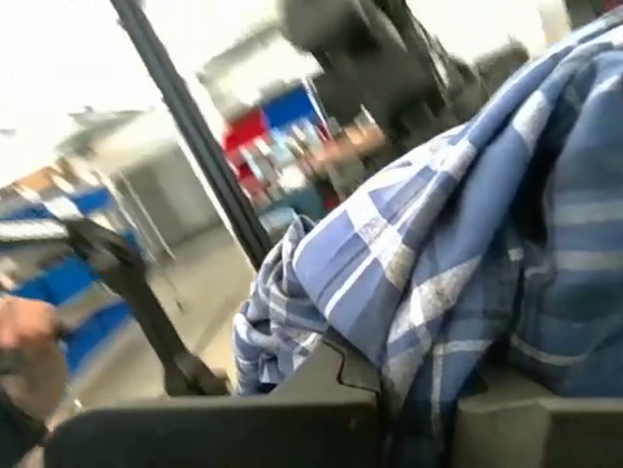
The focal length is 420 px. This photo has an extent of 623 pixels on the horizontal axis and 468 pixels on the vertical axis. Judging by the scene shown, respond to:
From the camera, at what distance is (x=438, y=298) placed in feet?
0.227

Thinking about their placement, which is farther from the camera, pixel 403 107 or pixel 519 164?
pixel 403 107

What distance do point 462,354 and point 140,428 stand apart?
49 mm

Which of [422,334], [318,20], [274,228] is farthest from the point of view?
[274,228]

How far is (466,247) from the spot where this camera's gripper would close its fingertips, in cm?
4.2

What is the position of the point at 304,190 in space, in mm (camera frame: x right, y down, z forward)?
(-39, -269, 2619)

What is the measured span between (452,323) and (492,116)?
40 millimetres

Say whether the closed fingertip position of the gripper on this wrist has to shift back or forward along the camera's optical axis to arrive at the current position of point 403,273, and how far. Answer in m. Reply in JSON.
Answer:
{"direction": "back", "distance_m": 0.035}

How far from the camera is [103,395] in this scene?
3490 millimetres

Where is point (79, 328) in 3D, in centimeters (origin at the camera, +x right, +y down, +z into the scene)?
(-212.2, 86.7, 402.0)

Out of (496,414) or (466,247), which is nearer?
(496,414)

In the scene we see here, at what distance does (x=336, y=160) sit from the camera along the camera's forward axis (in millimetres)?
2542

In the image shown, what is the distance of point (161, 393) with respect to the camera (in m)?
3.044

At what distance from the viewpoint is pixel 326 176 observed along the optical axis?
2.719m

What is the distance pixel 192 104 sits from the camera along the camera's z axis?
654mm

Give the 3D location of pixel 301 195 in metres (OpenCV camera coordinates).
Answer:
(-0.056, -0.238, 2.635)

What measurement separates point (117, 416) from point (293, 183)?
8.650 ft

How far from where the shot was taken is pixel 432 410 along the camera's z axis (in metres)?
0.064

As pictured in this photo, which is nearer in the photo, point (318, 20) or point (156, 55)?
point (318, 20)

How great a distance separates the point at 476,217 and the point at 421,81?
28.6 cm

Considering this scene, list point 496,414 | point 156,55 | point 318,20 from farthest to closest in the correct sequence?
point 156,55
point 318,20
point 496,414

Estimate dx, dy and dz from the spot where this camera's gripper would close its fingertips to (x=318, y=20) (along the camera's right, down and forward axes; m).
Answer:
(-0.014, -0.179, 0.207)

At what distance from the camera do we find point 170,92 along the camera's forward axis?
0.641 m

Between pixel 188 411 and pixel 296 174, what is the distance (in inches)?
103.44

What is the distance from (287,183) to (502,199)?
8.623 ft

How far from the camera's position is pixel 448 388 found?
6.1 centimetres

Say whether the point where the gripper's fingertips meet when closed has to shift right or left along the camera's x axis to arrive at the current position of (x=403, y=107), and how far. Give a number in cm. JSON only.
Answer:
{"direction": "right", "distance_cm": 5.5}
